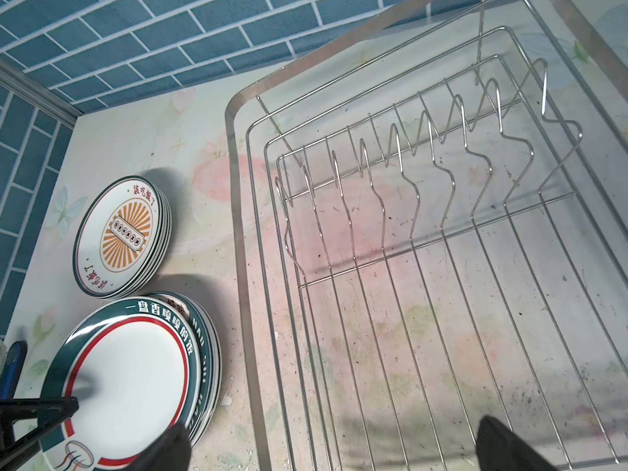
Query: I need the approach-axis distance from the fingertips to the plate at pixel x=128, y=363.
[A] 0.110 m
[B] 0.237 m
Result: [B] 0.237 m
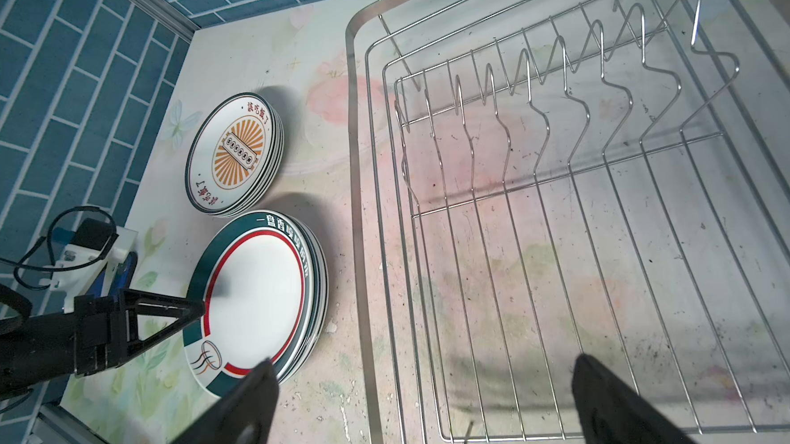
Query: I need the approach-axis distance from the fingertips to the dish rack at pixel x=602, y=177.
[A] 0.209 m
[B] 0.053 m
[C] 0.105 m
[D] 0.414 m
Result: [A] 0.209 m
